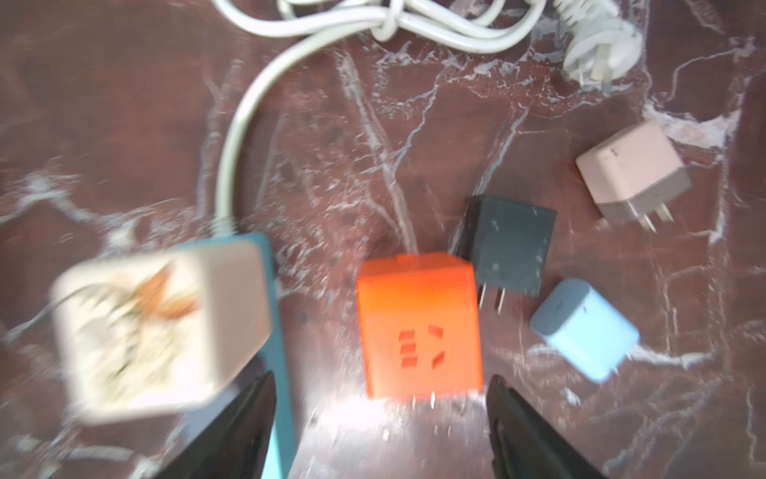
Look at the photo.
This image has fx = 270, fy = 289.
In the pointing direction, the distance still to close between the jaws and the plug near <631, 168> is 10.0 centimeters.
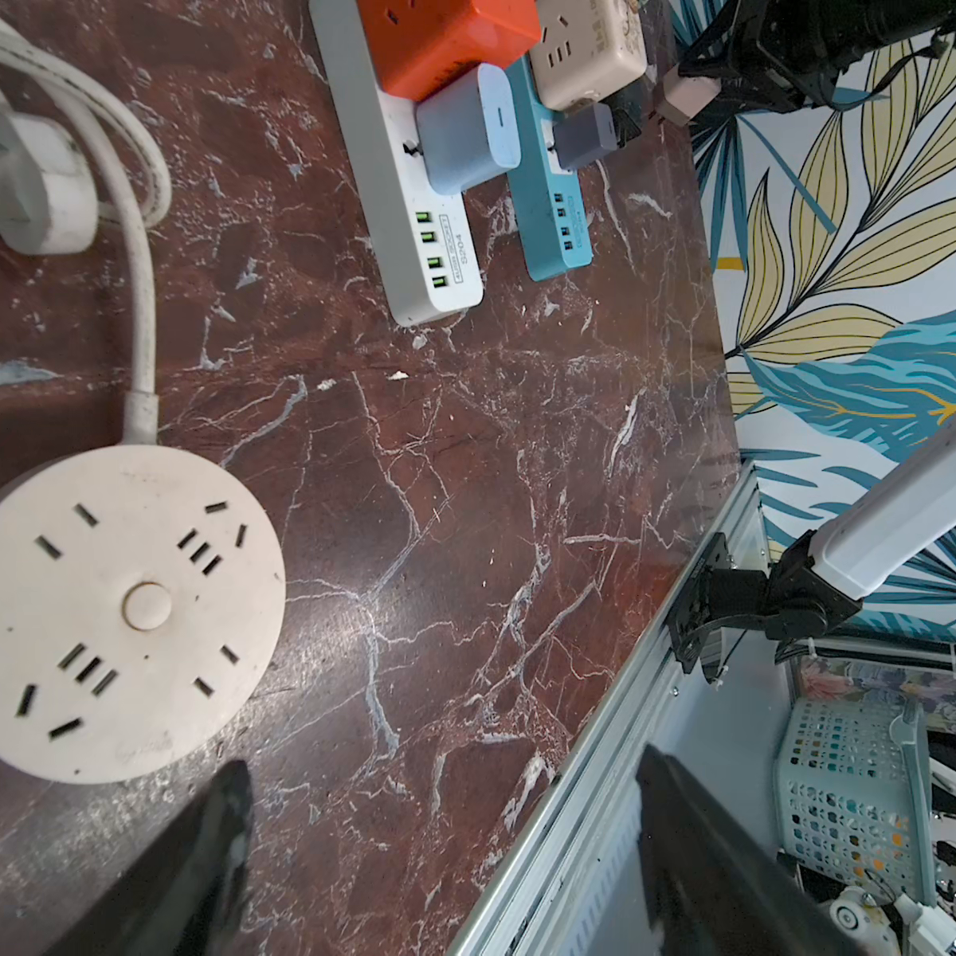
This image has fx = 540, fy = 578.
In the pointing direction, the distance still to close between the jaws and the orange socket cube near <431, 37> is 23.2 centimeters.
